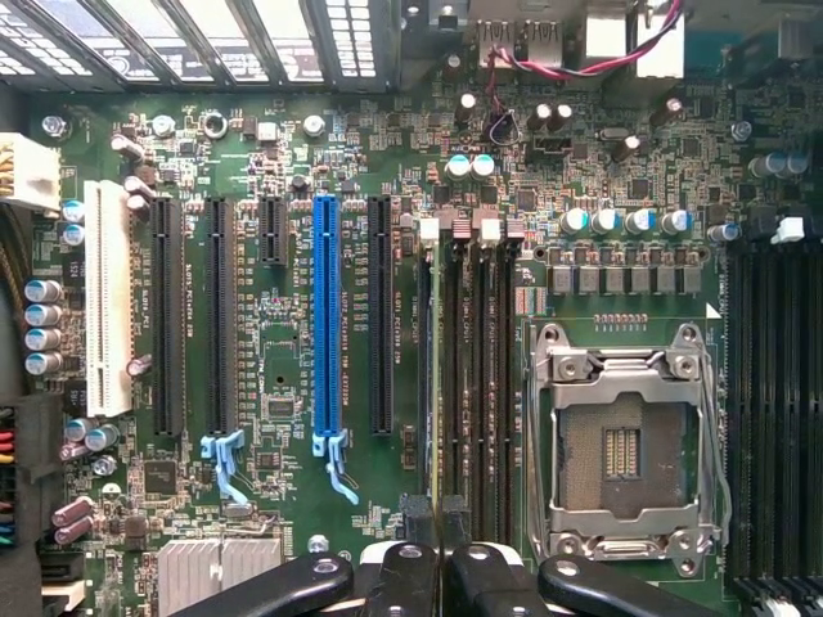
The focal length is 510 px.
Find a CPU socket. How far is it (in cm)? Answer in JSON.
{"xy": [621, 450], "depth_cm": 20.2}
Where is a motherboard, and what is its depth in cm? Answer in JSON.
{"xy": [341, 320], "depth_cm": 20.1}
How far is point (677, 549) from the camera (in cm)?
20.1
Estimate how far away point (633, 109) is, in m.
0.203
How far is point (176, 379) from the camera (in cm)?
19.3
